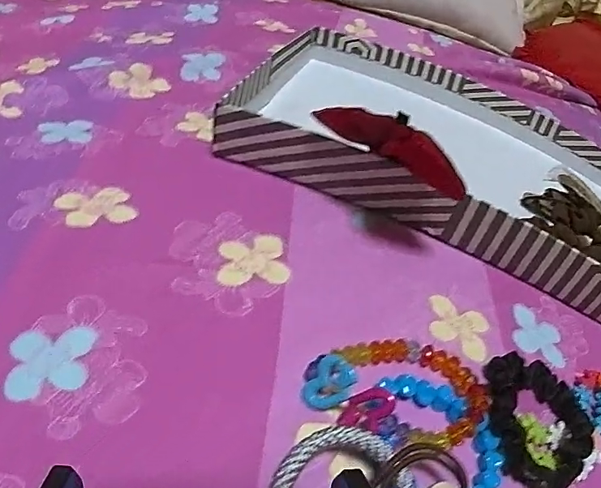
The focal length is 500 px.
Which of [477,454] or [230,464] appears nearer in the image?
[230,464]

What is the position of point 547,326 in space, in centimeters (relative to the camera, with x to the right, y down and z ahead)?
(14.5, 3.9, 26.2)

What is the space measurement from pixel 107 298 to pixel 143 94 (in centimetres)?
21.1

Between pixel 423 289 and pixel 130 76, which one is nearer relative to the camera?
pixel 423 289

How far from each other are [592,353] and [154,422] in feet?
0.809

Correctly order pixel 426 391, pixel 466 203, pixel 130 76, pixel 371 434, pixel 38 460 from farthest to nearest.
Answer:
pixel 130 76 > pixel 466 203 > pixel 426 391 > pixel 371 434 > pixel 38 460

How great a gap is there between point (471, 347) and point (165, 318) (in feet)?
0.482

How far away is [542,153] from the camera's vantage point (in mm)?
446

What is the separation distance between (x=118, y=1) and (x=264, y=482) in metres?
0.628

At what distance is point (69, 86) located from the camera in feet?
1.113

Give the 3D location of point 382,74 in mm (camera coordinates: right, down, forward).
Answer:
(83, -165, 462)

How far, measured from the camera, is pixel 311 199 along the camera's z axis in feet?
0.964

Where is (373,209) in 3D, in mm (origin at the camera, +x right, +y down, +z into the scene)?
(43, -21, 295)

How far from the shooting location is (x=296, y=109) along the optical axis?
377 millimetres

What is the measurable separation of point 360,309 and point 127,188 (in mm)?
143

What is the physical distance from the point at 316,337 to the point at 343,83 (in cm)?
29.1

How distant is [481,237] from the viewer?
0.279m

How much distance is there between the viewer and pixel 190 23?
519 mm

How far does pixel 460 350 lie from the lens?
0.756 feet

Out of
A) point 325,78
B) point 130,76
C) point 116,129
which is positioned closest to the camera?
point 116,129

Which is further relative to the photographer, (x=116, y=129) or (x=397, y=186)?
(x=116, y=129)

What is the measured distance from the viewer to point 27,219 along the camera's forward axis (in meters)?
0.235

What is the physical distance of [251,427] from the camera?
175mm
